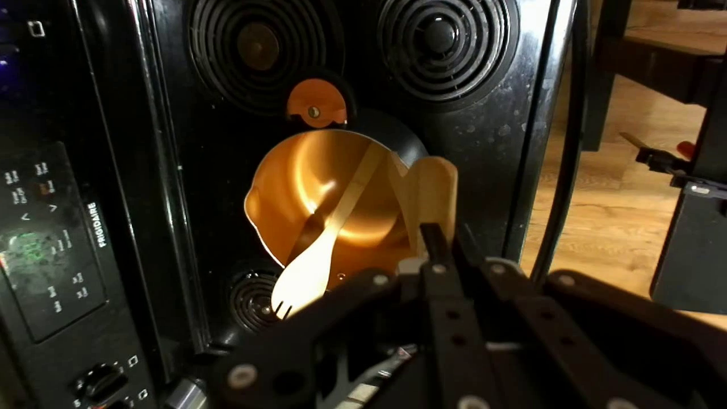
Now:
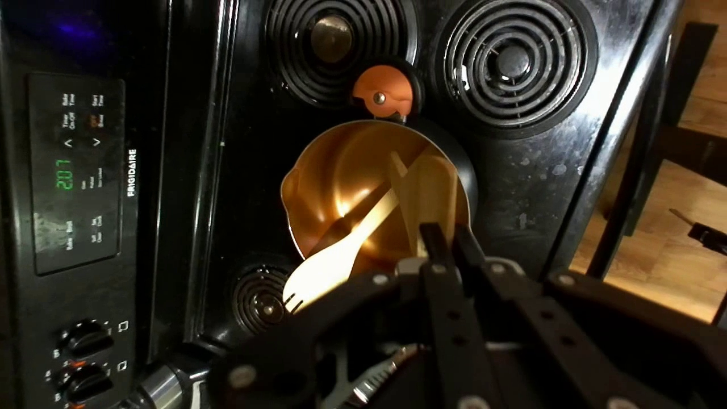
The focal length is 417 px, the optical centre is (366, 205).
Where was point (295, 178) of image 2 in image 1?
[256, 194]
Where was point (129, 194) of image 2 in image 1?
[101, 244]
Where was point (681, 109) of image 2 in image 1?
[626, 16]
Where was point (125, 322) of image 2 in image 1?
[134, 357]
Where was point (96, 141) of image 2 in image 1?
[52, 206]
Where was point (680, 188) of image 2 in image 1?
[637, 94]
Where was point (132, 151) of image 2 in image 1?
[91, 205]
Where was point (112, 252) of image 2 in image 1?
[101, 301]
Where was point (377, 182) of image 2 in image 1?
[338, 171]
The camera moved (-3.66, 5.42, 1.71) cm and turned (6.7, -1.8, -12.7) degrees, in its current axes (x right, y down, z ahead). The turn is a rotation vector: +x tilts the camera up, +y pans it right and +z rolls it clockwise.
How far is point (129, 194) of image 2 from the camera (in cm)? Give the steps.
Same point in image 1: (101, 244)
Lens distortion: small
Without the rotation = (101, 244) rotated by (-6.7, 1.8, 12.7) degrees = (109, 235)
Shift in y = 235 - 194 = 41 px
Pixels from centre = 235 - 205 = 30 px
Depth = (focal length · move down - pixels from centre · move ahead) / shift = (417 · 5.42 - 30 · 1.71) / 41 = (2260.14 - 51.3) / 41 = 2208.84 / 41 = 53.9 cm
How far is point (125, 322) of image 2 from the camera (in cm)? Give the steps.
Same point in image 1: (134, 357)
Lens distortion: small
Without the rotation = (134, 357) rotated by (-6.7, 1.8, 12.7) degrees = (108, 355)
Shift in y = 355 - 322 = 33 px
Pixels from centre = 355 - 205 = 150 px
Depth = (focal length · move down - pixels from centre · move ahead) / shift = (417 · 5.42 - 150 · 1.71) / 33 = (2260.14 - 256.5) / 33 = 2003.64 / 33 = 60.7 cm
